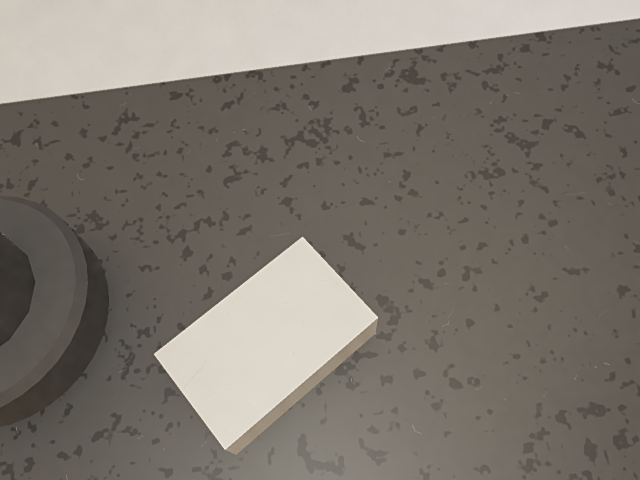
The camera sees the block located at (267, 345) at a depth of 26.2 cm.
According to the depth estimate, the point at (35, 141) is 34.4 cm from the camera.
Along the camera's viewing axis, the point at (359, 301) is 26.9 cm out.
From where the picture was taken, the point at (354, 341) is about 26.8 cm away.
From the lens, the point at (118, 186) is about 33.0 cm away.
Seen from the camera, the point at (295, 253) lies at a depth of 27.9 cm.
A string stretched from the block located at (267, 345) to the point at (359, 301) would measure 4.5 cm.
